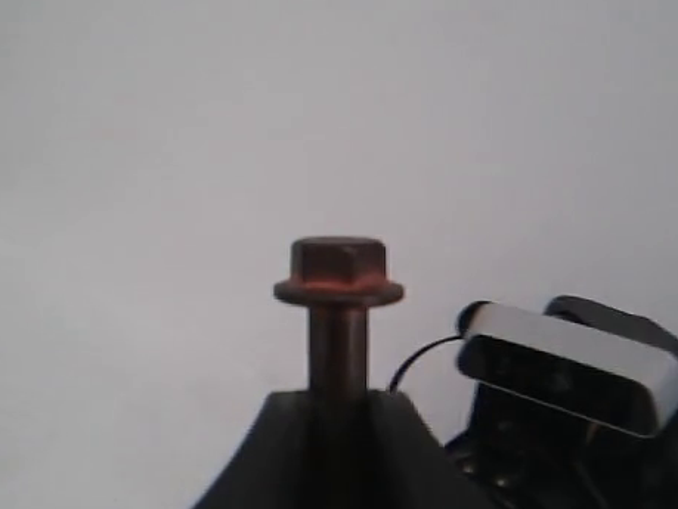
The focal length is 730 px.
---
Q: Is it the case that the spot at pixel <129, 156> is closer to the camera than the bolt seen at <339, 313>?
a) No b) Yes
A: a
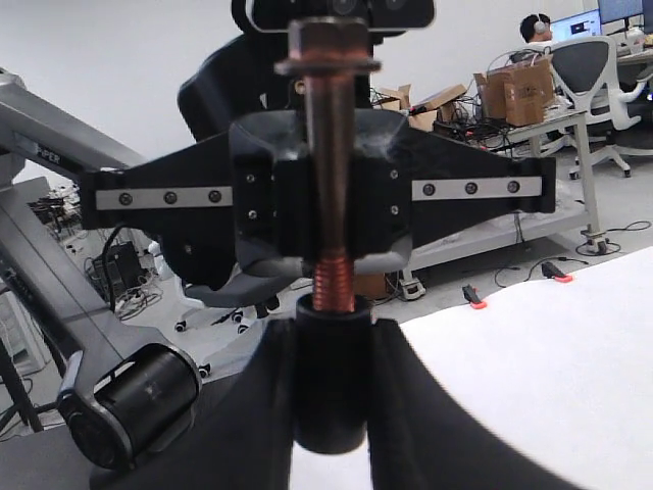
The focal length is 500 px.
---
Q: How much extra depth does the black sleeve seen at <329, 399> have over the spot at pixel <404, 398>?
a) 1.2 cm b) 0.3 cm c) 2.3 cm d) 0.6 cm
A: c
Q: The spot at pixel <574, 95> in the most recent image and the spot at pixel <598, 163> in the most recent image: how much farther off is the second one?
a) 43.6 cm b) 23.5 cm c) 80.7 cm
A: c
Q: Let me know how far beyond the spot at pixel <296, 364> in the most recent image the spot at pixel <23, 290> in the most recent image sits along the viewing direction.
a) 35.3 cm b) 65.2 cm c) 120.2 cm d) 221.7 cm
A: a
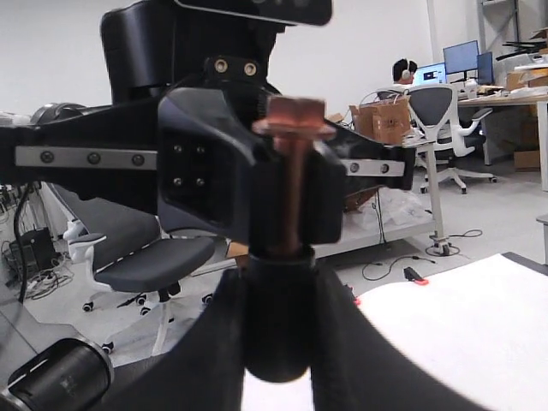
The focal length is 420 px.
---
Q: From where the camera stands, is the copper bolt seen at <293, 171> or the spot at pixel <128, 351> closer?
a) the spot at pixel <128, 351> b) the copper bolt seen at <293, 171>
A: b
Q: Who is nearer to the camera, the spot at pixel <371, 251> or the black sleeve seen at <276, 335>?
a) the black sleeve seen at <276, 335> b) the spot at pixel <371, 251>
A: a
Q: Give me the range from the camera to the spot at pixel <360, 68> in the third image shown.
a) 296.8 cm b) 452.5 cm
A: b
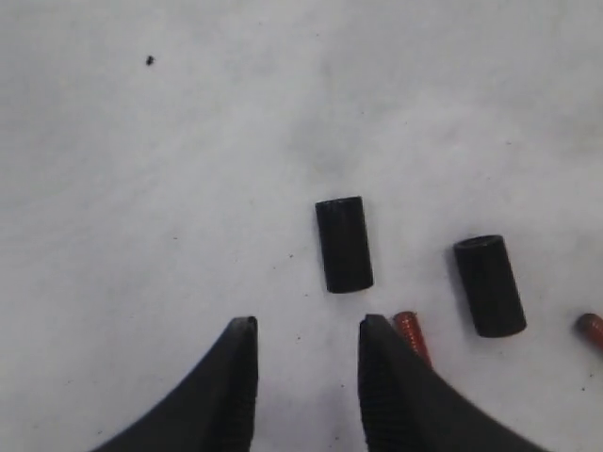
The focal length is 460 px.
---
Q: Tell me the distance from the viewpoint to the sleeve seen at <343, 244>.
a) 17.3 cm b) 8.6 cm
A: a
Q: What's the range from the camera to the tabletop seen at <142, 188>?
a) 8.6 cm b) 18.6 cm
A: b
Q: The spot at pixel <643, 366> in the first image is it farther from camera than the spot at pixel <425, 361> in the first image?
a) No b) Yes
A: a
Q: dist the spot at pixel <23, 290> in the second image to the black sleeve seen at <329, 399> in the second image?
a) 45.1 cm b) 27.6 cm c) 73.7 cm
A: a
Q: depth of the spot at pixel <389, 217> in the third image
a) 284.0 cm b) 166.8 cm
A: a
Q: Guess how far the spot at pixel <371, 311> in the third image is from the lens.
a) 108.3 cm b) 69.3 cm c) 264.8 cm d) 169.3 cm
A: b
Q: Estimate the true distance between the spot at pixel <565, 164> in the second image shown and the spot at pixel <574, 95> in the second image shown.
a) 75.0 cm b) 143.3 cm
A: a
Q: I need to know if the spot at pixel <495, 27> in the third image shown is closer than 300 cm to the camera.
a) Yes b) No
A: b
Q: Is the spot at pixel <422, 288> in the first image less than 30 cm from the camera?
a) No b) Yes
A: a
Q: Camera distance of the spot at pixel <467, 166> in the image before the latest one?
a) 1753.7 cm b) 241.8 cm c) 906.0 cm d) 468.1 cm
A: d
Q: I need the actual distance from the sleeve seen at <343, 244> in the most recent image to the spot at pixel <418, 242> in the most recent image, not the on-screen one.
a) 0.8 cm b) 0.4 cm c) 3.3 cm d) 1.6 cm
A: c
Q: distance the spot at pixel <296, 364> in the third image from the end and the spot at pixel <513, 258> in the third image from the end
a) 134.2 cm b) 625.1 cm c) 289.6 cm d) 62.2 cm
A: c
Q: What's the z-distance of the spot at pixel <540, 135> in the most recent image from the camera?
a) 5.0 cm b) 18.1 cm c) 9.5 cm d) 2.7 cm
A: b
